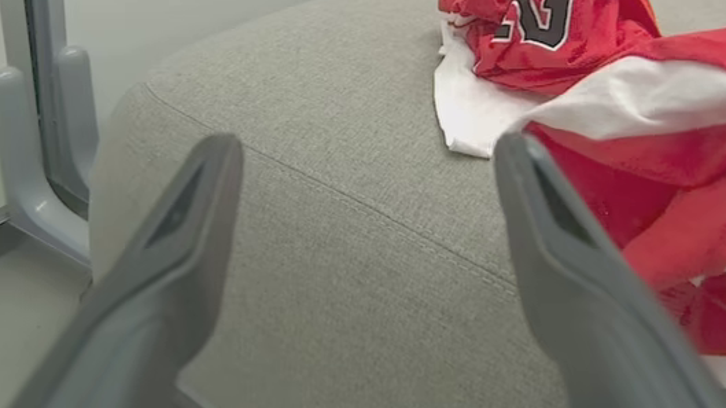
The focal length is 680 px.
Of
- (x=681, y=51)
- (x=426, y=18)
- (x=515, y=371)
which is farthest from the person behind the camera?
(x=426, y=18)

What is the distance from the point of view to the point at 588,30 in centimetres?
41.8

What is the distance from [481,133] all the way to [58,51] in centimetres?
53.2

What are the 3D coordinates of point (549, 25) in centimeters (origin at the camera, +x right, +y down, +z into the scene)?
(12.3, -11.7, 42.3)

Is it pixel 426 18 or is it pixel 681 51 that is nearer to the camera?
pixel 681 51

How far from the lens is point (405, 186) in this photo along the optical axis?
396 mm

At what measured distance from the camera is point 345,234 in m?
0.396

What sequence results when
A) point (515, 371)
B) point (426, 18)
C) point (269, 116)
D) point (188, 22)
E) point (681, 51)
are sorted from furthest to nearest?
1. point (188, 22)
2. point (426, 18)
3. point (269, 116)
4. point (515, 371)
5. point (681, 51)

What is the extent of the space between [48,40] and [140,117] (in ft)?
1.022

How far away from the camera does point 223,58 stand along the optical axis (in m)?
0.511

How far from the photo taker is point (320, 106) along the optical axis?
451 mm

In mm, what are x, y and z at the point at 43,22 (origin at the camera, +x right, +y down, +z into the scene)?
(-345, -195, 713)

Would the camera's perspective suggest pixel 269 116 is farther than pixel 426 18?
No

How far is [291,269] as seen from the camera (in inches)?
16.39

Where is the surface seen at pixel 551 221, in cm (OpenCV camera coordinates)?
(2.3, 0.2, 8.2)

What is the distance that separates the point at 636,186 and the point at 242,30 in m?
0.404

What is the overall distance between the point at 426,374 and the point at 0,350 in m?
0.523

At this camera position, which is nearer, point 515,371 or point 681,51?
point 681,51

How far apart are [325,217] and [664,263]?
0.215m

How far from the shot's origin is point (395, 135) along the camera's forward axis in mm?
425

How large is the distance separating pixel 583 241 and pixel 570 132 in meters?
0.186

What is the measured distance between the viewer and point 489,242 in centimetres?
36.7

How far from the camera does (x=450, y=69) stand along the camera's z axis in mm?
468
